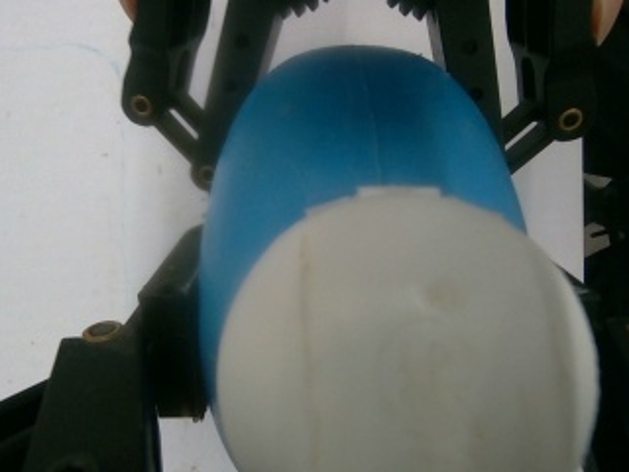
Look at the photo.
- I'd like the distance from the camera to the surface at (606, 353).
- 73 millimetres.
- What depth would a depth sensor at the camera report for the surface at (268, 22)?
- 92 millimetres.
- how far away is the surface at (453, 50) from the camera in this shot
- 82 millimetres.
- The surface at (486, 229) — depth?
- 61 millimetres.
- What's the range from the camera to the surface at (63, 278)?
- 286 millimetres.
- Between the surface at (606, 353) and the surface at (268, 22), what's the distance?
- 91 millimetres.
